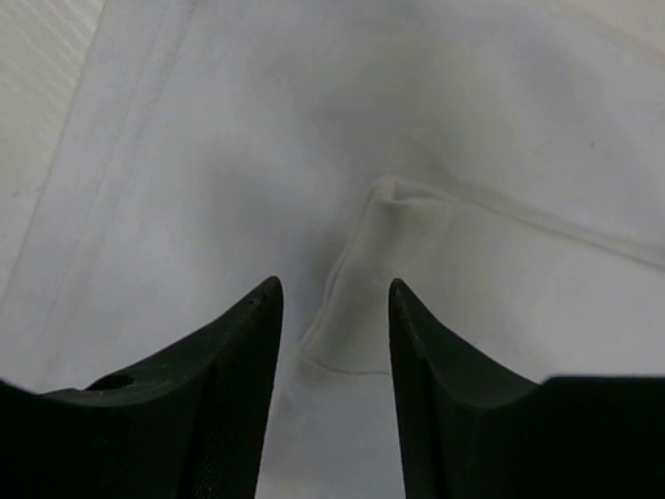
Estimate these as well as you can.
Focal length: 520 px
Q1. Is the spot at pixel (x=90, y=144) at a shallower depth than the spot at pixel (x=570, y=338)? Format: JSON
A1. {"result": true}

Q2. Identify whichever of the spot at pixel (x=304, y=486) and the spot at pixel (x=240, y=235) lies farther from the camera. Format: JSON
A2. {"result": "spot at pixel (x=304, y=486)"}

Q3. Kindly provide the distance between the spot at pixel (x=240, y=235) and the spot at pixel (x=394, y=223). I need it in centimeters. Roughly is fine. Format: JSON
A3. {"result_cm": 5}

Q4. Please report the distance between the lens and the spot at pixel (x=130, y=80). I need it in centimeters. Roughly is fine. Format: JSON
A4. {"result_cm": 15}

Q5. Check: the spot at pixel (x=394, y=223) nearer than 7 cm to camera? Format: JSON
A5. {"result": false}

